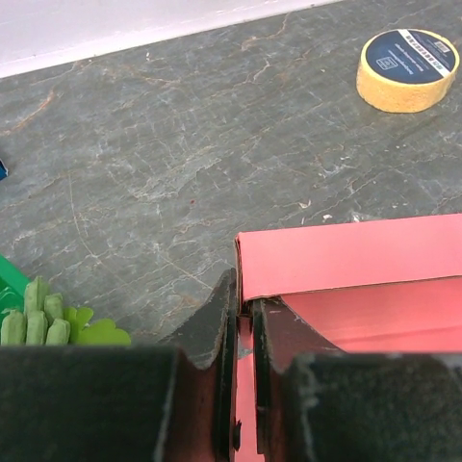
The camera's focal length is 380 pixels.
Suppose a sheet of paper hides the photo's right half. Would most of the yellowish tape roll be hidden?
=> yes
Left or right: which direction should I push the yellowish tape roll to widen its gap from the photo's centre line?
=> right
